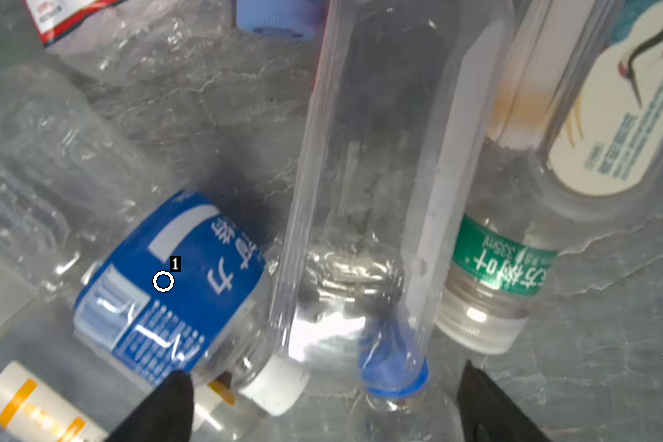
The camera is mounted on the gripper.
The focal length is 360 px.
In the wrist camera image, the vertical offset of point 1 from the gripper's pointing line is 0.4 cm up.
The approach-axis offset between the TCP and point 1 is 3.6 cm.
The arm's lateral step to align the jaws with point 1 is 5.7 cm left.
